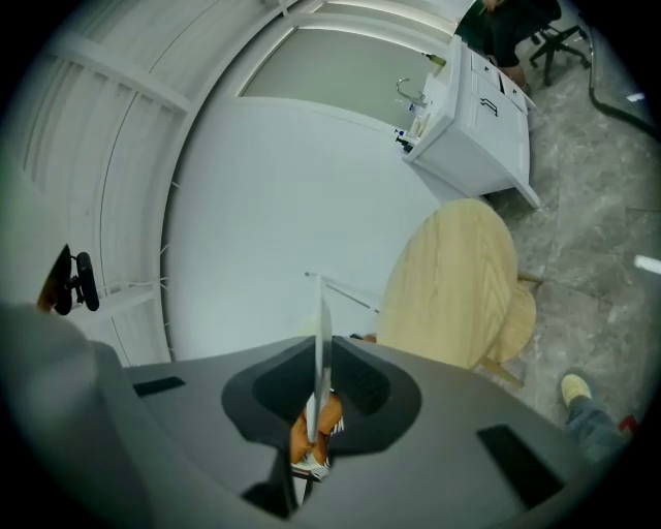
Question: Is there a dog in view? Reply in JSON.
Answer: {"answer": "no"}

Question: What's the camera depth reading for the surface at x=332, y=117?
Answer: ~33.7 in.

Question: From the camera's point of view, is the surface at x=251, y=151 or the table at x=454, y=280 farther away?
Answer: The surface at x=251, y=151.

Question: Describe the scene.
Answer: A wide, round-edged view shows a room with white walls and a grey marbled floor. An oval wooden table stands near the middle, with a white cabinet and a tap beyond it. Parts of people are visible at the right, and grey and black gripper parts fill the bottom.

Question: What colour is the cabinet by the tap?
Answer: The cabinet is white.

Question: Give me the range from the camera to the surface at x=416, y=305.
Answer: ~16.3 in.

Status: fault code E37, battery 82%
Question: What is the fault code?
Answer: The fault code is E37.

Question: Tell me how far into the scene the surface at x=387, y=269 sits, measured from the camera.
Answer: ~40.2 in.

